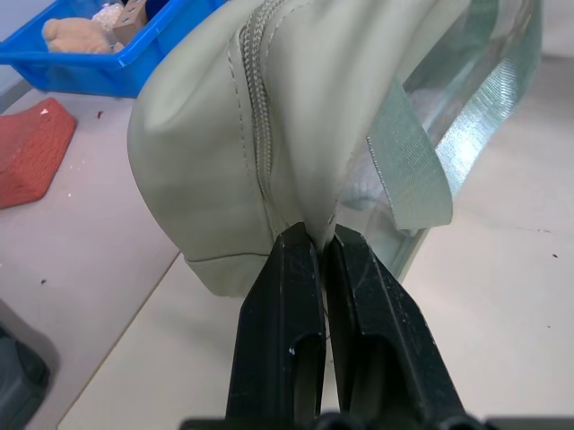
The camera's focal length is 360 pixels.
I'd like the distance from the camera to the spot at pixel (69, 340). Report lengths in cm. Looking through the camera, the spot at pixel (69, 340) is about 24.6 centimeters away.
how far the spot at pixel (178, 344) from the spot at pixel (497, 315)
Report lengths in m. Measured point to point, the spot at pixel (178, 344) and the spot at pixel (497, 315) are 0.186 meters apart.
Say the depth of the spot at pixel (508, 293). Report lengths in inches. The spot at pixel (508, 293) is at a depth of 7.4 inches.
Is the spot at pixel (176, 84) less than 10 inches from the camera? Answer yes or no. Yes
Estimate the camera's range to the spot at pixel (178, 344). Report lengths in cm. Along the camera's viewing axis, the spot at pixel (178, 344) is 22.3 centimeters out.
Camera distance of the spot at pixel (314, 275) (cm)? Looking through the camera, the spot at pixel (314, 275) is about 7.0 centimeters away.
